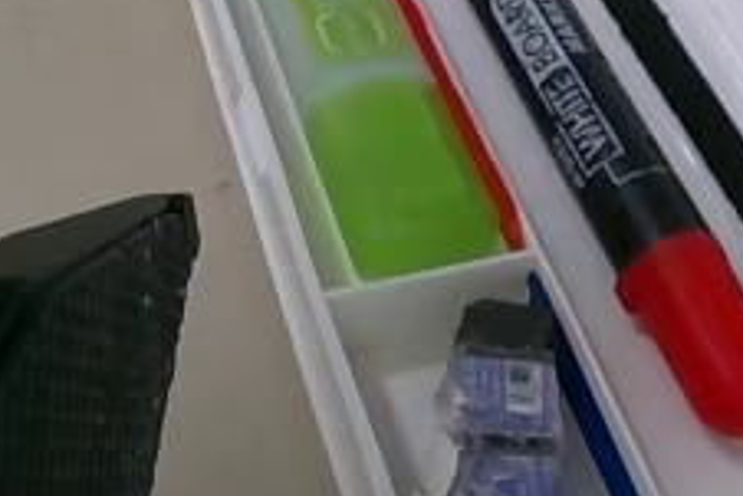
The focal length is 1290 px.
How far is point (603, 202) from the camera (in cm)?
24.3
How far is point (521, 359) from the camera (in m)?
0.216
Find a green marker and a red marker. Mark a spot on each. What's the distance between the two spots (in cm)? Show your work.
Green marker: pixel (379, 133), depth ≈ 24.3 cm
Red marker: pixel (678, 284), depth ≈ 22.7 cm
Gap in the image plane ≈ 6.1 cm
Depth gap = 24.3 - 22.7 = 1.6 cm
Distance = sqrt(gap in the image plane^2 + depth gap^2) = sqrt(6.1^2 + 1.6^2) = 6.3 cm
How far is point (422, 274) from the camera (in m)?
0.224
